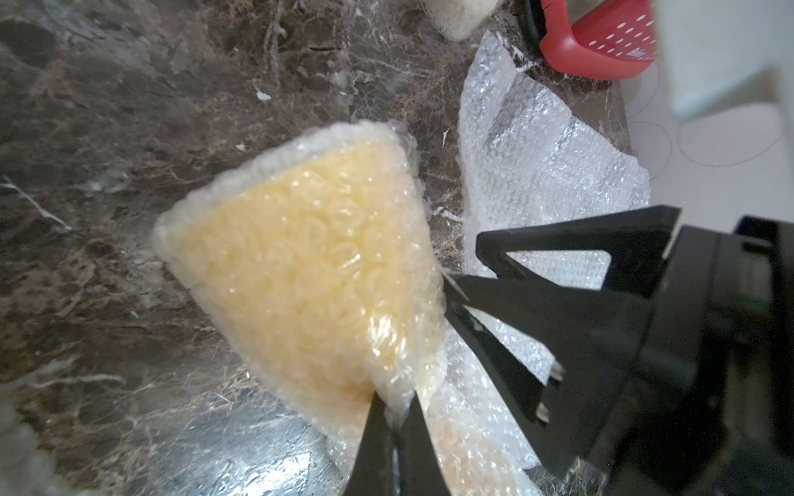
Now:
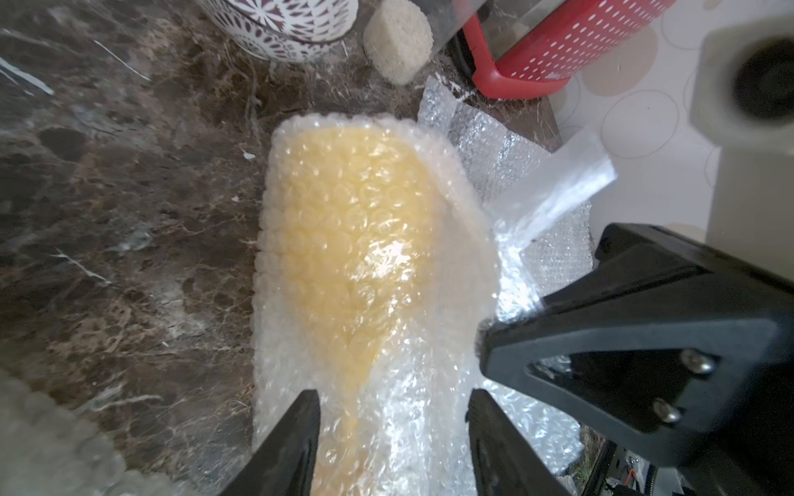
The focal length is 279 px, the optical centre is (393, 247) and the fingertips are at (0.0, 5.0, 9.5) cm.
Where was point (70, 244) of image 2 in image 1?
[22, 173]
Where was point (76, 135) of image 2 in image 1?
[44, 34]
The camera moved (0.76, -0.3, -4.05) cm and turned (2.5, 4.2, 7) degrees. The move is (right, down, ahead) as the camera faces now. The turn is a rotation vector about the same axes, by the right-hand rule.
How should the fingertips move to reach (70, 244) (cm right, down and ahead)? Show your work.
In image 1: (22, 173)
Lens distortion: small
Corrected for the turn = (22, 173) rotated by (-2.5, -4.2, -7) degrees = (-44, 230)
Disparity in x = -44 - 70 = -114 px
Pixels from centre = -44 - 393 = -437 px
Depth = (focal length × move right - pixels from centre × move ahead) / disparity = (279 × 0.76 - (-437) × (-4.05)) / (-114) = (212.04 - 1769.85) / (-114) = -1557.81 / (-114) = 13.7 cm
Right of the camera = (x - centre x) × depth / focal length = (70 - 393) × 13.7 / 279 = -15.9 cm
Down from the camera = (y - centre y) × depth / focal length = (244 - 247) × 13.7 / 279 = -0.1 cm
Offset = (right, down, depth) - fingertips = (-15.9, -0.1, 13.7) - (0.0, 5.0, 9.5) = (-15.9, -5.1, 4.2) cm
Between the fingers? no
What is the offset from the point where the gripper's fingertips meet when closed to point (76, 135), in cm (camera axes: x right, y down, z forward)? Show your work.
In image 1: (44, 34)
Lens distortion: small
Corrected for the turn = (44, 34) rotated by (-2.5, -4.2, -7) degrees = (-27, 80)
Disparity in x = -27 - 76 = -103 px
Pixels from centre = -27 - 393 = -420 px
Depth = (focal length × move right - pixels from centre × move ahead) / disparity = (279 × 0.76 - (-420) × (-4.05)) / (-103) = (212.04 - 1701) / (-103) = -1488.96 / (-103) = 14.5 cm
Right of the camera ≈ -16.5 cm
Down from the camera ≈ -5.5 cm
Offset = (right, down, depth) - fingertips = (-16.5, -5.5, 14.5) - (0.0, 5.0, 9.5) = (-16.5, -10.5, 5.0) cm
Between the fingers? no
